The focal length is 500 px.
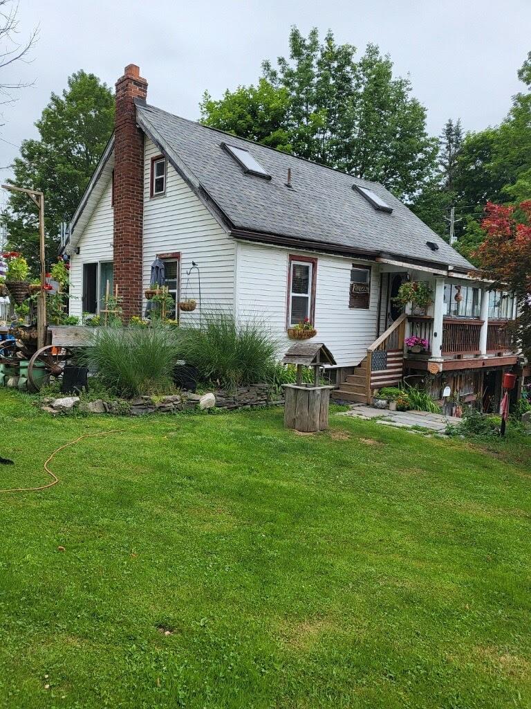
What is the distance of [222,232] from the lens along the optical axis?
10.5 metres

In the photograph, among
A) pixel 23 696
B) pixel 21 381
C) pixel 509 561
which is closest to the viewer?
pixel 23 696

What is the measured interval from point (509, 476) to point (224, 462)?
11.5ft

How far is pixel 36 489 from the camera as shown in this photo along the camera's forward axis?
4.38 metres

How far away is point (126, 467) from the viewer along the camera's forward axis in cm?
524

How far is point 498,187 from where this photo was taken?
36.2m

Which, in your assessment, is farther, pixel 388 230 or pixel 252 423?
pixel 388 230

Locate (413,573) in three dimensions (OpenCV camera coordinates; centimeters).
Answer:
(100, 149, 339)

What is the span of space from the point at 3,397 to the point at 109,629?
6867mm

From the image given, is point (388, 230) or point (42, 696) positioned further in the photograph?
point (388, 230)

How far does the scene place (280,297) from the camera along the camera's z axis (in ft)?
36.1

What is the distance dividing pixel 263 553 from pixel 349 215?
12.1 meters

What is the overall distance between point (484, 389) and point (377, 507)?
45.5 ft

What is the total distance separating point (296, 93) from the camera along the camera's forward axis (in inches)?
1087

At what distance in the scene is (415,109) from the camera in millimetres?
27484

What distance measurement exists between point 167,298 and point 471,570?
29.2ft

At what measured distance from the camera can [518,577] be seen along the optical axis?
138 inches

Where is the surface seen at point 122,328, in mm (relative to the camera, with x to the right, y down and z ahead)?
(-2529, -457, 8805)

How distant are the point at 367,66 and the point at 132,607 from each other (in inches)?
1216

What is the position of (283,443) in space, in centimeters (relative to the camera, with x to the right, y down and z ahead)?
(24, 119, 671)

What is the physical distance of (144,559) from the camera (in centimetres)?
329

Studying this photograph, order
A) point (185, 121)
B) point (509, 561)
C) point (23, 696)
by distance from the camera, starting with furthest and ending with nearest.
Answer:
point (185, 121), point (509, 561), point (23, 696)

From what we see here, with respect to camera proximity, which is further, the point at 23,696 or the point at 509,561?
the point at 509,561
